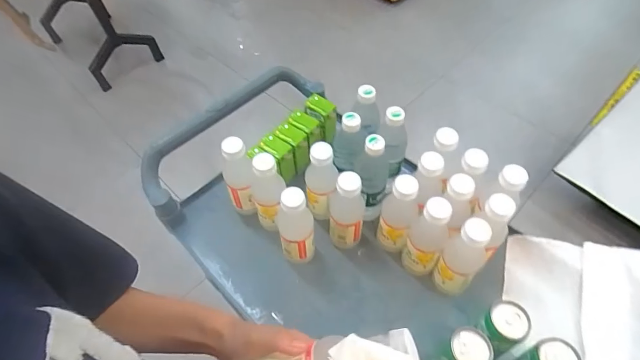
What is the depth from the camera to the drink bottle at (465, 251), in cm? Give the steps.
Edges: (488, 222), (439, 289)
True size across the line of sight: about 13.8 cm
Apparent size = sqrt((488 - 439)^2 + (289 - 222)^2) = 83 px
Focal length: about 370 px
Distance = focal length * true size / apparent size = 370 * 13.8 / 83 = 61.5 cm
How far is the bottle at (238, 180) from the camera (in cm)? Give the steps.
Edges: (233, 136), (241, 214)
True size across the line of sight: about 15.6 cm
Apparent size = sqrt((241 - 233)^2 + (214 - 136)^2) = 78 px
Distance = focal length * true size / apparent size = 370 * 15.6 / 78 = 74.0 cm
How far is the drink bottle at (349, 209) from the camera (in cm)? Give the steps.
Edges: (346, 171), (346, 248)
True size across the line of sight: about 14.4 cm
Apparent size = 248 - 171 = 77 px
Distance = focal length * true size / apparent size = 370 * 14.4 / 77 = 69.2 cm
